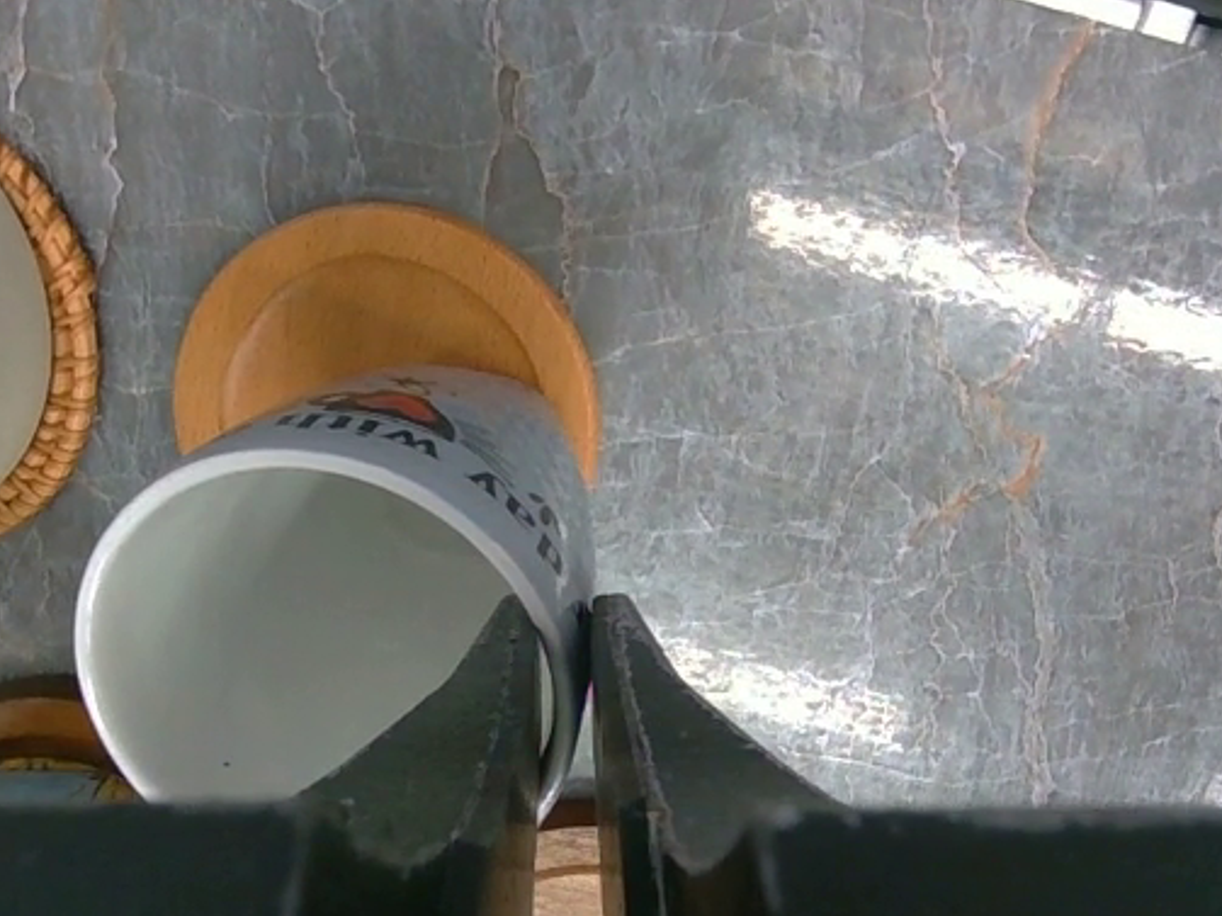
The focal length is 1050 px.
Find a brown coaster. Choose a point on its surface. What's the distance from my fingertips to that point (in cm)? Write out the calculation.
Where the fingertips would meet: pixel (569, 618), depth ≈ 14.9 cm
Brown coaster: pixel (372, 287), depth ≈ 21.1 cm
Ahead = object depth − fingertip depth = 21.1 − 14.9 = 6.2 cm
Right of the fingertips ≈ -4.0 cm
Down from the fingertips ≈ -5.9 cm
Straight-line distance = √(ahead² + right² + down²) = √(6.2² + (-4.0)² + (-5.9)²) = 9.4 cm
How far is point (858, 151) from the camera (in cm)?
20.1
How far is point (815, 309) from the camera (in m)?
0.211
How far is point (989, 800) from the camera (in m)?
0.244
